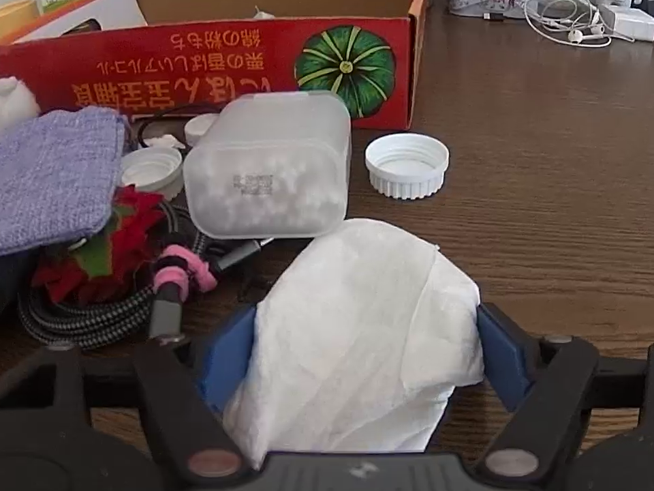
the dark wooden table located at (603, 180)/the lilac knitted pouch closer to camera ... the lilac knitted pouch
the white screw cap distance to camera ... 244 mm
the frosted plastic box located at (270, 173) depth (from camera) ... 185 mm
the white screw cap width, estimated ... 40 mm
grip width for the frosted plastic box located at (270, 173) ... 64 mm
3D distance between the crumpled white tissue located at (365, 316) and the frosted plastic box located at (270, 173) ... 78 mm
